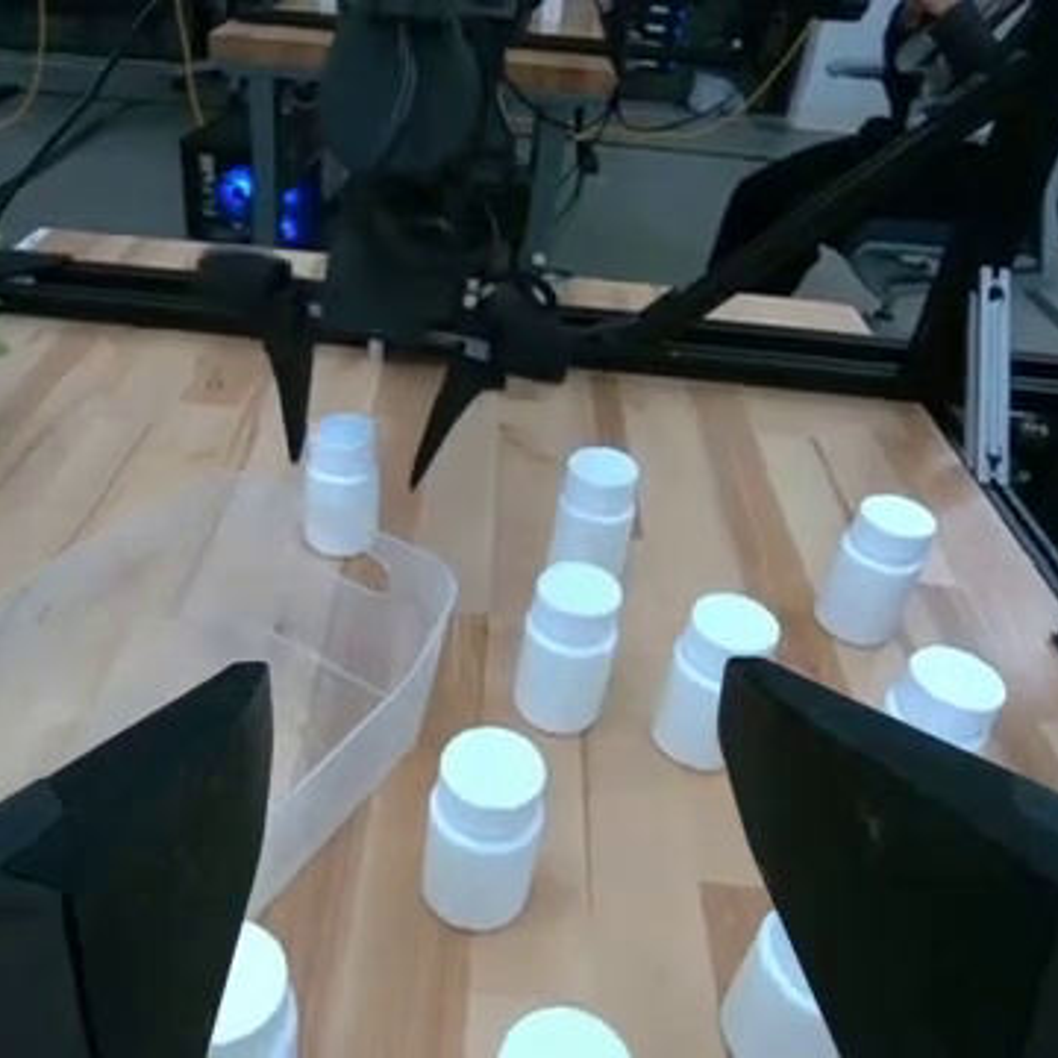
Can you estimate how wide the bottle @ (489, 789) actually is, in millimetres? 38 millimetres
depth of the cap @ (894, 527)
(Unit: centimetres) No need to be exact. 46 centimetres
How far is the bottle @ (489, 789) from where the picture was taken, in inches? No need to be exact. 12 inches
